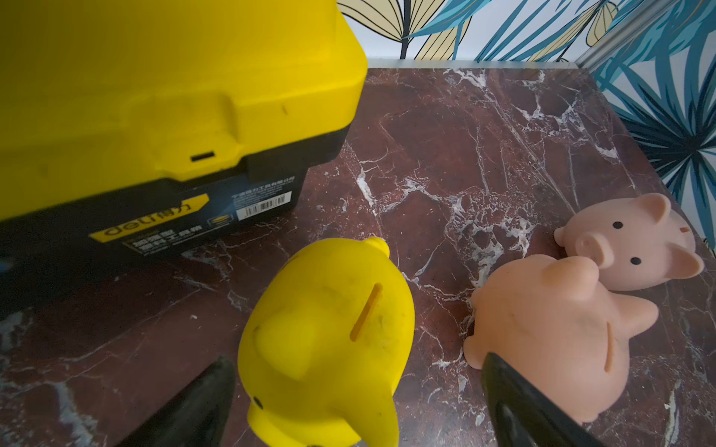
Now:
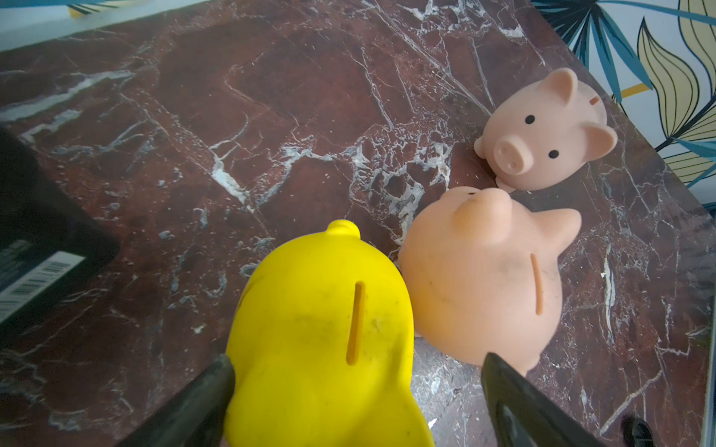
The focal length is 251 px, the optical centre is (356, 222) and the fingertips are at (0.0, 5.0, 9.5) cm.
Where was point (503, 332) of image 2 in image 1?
[573, 373]
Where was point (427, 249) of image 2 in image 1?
[513, 288]
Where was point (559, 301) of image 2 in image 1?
[625, 371]
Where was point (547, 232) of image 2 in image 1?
[624, 313]
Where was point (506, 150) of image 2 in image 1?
[589, 243]
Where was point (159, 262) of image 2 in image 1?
[311, 223]
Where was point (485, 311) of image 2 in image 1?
[557, 352]
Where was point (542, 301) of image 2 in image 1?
[611, 362]
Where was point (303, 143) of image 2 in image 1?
[420, 181]
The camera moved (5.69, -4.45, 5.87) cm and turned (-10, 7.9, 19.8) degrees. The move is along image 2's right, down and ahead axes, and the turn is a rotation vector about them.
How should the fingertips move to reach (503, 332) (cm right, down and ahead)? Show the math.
Match in image 1: (573, 373)
Lens distortion: small
Corrected for the turn = (573, 373) rotated by (10, -7.9, -19.8) degrees = (534, 245)
Parallax in y = 245 - 332 = -87 px
Pixels from centre = 245 - 222 = 23 px
Depth = (focal length · move down - pixels from centre · move ahead) / parallax = (251 · (-4.45) - 23 · 5.87) / (-87) = (-1116.95 - 135.01) / (-87) = -1251.96 / (-87) = 14.4 cm
Right of the camera ≈ 8.4 cm
Down from the camera ≈ 6.0 cm
From the fingertips = (right, down, depth) - fingertips = (8.4, 6.0, 14.4) - (0.0, 5.0, 9.5) = (8.4, 1.0, 4.9) cm
Would closing now pinch that exact spot? no
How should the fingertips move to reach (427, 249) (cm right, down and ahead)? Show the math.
Match in image 1: (513, 288)
Lens distortion: small
Corrected for the turn = (513, 288) rotated by (10, -7.9, -19.8) degrees = (472, 194)
Parallax in y = 194 - 249 = -55 px
Pixels from centre = 194 - 222 = -28 px
Depth = (focal length · move down - pixels from centre · move ahead) / parallax = (251 · (-4.45) - (-28) · 5.87) / (-55) = (-1116.95 - (-164.36)) / (-55) = -952.59 / (-55) = 17.3 cm
Right of the camera = (x - centre x) · depth / focal length = (427 - 356) · 17.3 / 251 = 4.9 cm
Down from the camera = (y - centre y) · depth / focal length = (249 - 222) · 17.3 / 251 = 1.9 cm
From the fingertips = (right, down, depth) - fingertips = (4.9, 1.9, 17.3) - (0.0, 5.0, 9.5) = (4.9, -3.1, 7.8) cm
Would closing now pinch that exact spot? no
